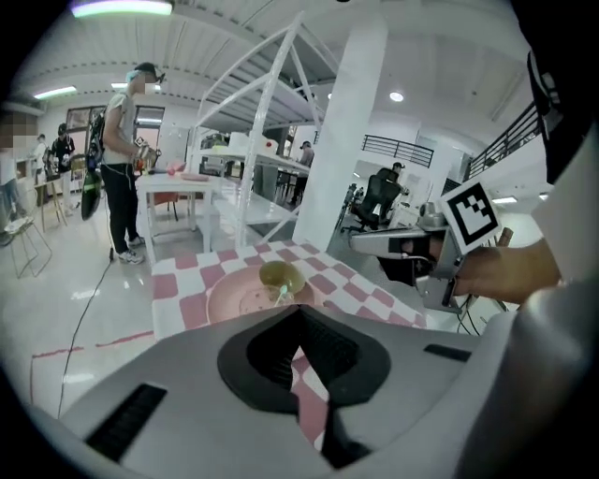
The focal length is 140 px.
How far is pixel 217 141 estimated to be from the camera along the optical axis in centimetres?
131.6

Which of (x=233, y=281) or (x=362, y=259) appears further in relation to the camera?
(x=362, y=259)

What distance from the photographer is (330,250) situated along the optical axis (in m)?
1.712

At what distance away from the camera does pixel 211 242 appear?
136.8 centimetres

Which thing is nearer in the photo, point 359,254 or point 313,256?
point 313,256

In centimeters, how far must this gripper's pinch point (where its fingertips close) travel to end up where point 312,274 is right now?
36.6

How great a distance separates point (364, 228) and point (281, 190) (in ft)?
9.667

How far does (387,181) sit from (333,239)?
1.113 m

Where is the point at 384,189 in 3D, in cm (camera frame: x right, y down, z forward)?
(118.9, -66.5, 171.7)

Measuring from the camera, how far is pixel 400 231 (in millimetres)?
153

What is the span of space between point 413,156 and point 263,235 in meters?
6.623

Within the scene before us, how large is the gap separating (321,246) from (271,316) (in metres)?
1.088

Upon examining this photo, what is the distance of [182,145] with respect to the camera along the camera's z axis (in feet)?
10.435

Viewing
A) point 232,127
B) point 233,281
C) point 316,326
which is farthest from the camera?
point 232,127

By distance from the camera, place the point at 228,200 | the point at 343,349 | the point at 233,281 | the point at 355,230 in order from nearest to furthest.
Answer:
1. the point at 343,349
2. the point at 233,281
3. the point at 228,200
4. the point at 355,230

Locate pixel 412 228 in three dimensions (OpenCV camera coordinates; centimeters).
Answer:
(14.5, -1.1, 15.1)

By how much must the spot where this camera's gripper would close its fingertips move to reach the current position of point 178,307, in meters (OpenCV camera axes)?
(-0.257, 0.092, 0.115)

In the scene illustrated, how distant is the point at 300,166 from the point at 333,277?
787mm

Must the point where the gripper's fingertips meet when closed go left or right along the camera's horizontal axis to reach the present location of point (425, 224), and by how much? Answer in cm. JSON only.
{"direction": "right", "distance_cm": 14.2}

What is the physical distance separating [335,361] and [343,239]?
2.139 metres

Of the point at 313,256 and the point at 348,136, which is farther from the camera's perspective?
the point at 348,136

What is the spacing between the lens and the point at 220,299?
0.877ft

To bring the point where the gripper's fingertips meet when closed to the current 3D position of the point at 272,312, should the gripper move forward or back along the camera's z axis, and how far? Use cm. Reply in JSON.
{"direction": "back", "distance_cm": 2.2}

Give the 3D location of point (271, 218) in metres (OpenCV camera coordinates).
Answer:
(-0.189, -0.141, 1.019)

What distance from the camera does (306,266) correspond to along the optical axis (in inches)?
19.85

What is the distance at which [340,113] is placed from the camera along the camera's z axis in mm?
716

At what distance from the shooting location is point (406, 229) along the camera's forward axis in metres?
0.155
